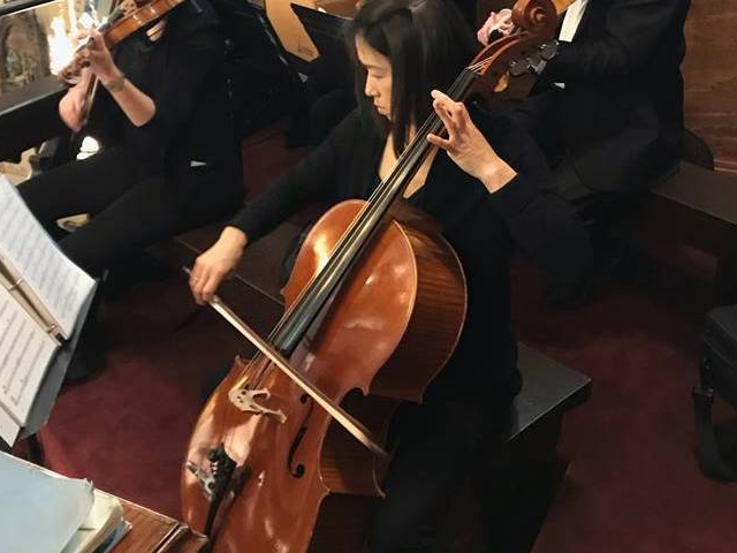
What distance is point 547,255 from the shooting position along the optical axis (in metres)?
1.34

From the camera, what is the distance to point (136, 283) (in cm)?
258

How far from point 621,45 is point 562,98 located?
0.26 m

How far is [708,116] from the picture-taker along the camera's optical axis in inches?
104

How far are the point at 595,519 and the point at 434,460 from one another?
1.64ft

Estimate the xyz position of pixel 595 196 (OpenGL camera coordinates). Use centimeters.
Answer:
(50, 18, -203)

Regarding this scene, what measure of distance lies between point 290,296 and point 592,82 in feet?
2.97

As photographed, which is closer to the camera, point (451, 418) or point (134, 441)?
point (451, 418)

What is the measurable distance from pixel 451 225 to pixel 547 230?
0.15m

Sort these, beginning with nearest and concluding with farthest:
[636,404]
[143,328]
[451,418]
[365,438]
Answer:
1. [365,438]
2. [451,418]
3. [636,404]
4. [143,328]

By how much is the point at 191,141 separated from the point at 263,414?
3.01ft

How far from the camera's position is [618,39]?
6.25ft

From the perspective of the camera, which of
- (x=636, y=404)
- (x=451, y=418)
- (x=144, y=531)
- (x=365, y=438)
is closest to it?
(x=144, y=531)

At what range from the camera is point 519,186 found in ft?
4.27

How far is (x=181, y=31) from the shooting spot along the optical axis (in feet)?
6.49

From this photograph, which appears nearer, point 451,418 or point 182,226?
point 451,418

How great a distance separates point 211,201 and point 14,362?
0.96 meters

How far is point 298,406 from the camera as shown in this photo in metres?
1.32

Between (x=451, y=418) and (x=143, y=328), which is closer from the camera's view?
(x=451, y=418)

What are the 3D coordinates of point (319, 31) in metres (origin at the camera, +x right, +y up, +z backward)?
(-0.12, 0.61, -2.31)

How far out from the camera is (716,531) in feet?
5.54

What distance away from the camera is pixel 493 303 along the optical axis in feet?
4.64

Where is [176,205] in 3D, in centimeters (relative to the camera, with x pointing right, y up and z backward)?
(-44, 16, -209)
